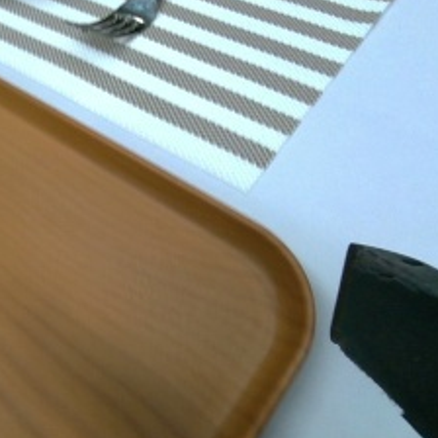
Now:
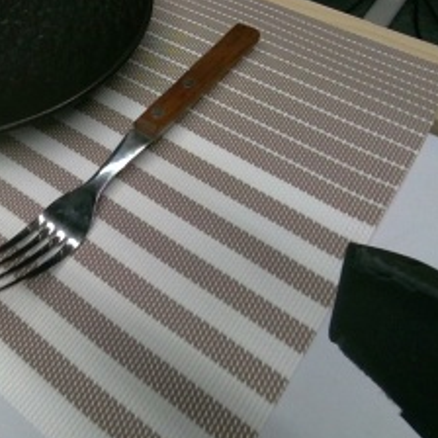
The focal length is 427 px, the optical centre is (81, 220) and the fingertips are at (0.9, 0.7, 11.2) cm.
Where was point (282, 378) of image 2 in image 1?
[294, 119]
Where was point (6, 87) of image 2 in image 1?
out of view
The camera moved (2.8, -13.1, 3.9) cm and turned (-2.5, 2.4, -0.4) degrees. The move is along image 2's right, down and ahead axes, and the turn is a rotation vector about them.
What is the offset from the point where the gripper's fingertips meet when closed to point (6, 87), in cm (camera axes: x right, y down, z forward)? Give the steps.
Match in image 1: out of view, so can't triangulate
Depth by eye ≈ 22.4 cm
Right of the camera = (x - centre x) · depth / focal length = (6 - 81) · 22.4 / 427 = -3.9 cm
Down from the camera = (y - centre y) · depth / focal length = (87 - 220) · 22.4 / 427 = -7.0 cm
From the fingertips = (right, down, depth) - fingertips = (-3.9, -7.0, 22.4) - (0.9, 0.7, 11.2) = (-4.8, -7.7, 11.2) cm
Between the fingers? no
